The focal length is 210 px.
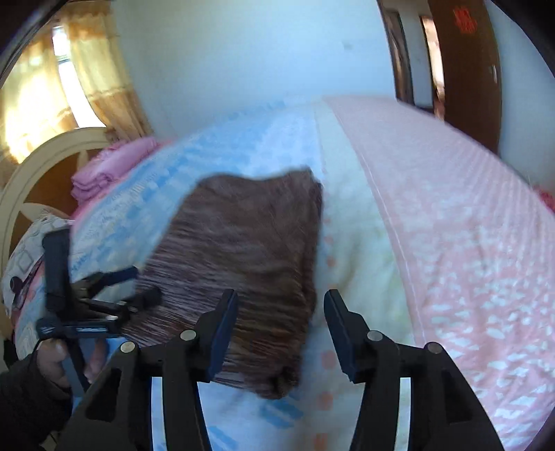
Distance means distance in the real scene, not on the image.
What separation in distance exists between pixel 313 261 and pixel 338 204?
4.32 inches

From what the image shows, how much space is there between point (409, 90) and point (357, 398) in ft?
13.76

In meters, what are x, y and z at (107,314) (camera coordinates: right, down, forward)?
(-0.165, 0.072, 0.143)

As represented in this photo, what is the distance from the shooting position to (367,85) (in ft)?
5.20

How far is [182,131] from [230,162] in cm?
220.8

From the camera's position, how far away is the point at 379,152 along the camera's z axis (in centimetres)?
35.8

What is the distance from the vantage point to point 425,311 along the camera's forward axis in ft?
0.45

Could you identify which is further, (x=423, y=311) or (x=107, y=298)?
(x=107, y=298)

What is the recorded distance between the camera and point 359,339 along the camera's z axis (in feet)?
0.24

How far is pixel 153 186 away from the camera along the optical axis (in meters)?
0.54

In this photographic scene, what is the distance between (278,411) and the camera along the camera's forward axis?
0.366 ft

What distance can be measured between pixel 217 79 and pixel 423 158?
223.2 centimetres

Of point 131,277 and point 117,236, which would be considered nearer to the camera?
point 131,277

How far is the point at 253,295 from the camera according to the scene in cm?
16.7

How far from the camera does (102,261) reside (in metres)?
0.33

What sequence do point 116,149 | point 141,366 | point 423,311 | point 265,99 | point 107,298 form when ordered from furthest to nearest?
point 265,99
point 116,149
point 107,298
point 423,311
point 141,366

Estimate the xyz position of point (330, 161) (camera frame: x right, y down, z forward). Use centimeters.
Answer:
(9.1, -14.2, 36.3)

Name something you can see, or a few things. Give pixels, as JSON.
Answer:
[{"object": "headboard", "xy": [41, 166]}]
